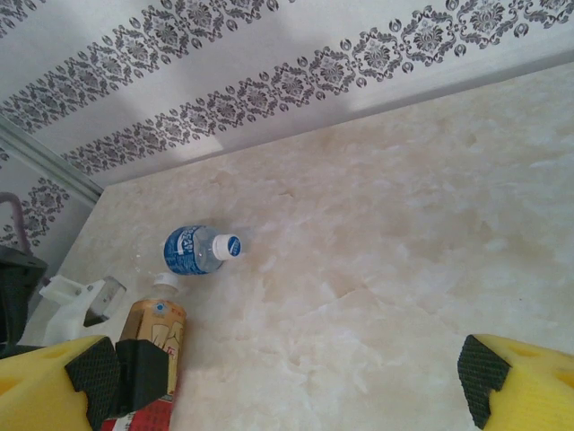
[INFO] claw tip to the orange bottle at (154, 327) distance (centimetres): 33.5
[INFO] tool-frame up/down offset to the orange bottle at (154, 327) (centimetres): down 20.0
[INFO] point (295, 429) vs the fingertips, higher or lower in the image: lower
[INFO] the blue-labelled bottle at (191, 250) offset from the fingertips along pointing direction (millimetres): 297
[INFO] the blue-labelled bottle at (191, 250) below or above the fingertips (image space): above
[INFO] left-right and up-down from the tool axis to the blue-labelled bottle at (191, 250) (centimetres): left 11.4 and down 14.5
